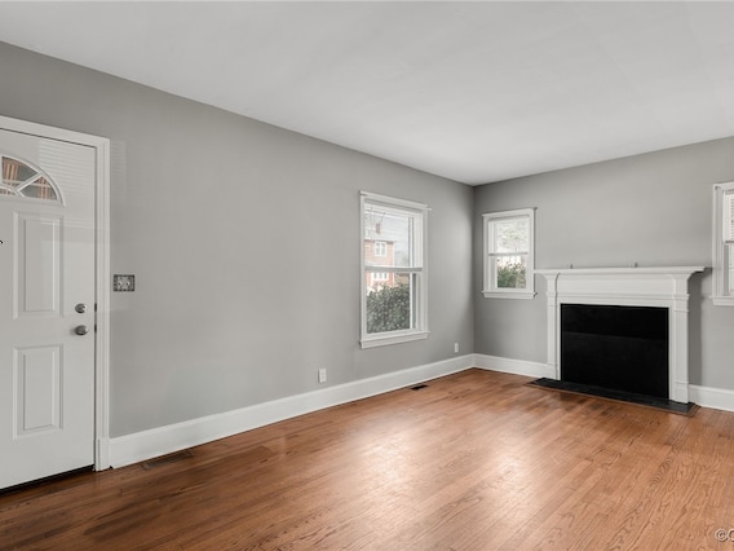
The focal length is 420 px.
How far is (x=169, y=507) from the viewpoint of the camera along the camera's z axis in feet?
7.92

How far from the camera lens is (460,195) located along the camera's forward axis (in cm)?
596

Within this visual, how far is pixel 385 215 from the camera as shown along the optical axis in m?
5.01

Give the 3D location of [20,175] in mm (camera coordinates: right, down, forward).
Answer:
(-2116, -613, 2662)

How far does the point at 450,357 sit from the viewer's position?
572 centimetres

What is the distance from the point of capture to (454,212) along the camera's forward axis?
5833 mm

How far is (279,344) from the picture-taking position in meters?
3.87

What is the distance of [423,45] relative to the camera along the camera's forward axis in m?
2.53

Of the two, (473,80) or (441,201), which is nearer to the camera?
(473,80)

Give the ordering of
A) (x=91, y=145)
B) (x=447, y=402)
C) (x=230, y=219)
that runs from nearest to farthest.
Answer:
(x=91, y=145) < (x=230, y=219) < (x=447, y=402)

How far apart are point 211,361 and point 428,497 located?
1.97 metres

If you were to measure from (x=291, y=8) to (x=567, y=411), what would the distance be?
400 cm

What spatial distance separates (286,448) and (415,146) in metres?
3.12

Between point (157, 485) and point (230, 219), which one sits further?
point (230, 219)

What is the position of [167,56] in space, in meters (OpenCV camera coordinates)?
(-1.26, -1.39, 2.72)

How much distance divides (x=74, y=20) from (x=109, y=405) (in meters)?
2.35

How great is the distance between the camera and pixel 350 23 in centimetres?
233

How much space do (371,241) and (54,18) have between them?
3192 mm

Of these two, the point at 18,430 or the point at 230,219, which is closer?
the point at 18,430

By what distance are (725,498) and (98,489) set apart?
3.71m

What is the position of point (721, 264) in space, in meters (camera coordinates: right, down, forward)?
(3.51, -0.11, 4.04)

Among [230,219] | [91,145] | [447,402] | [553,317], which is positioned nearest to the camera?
[91,145]

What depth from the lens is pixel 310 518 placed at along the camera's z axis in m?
2.28
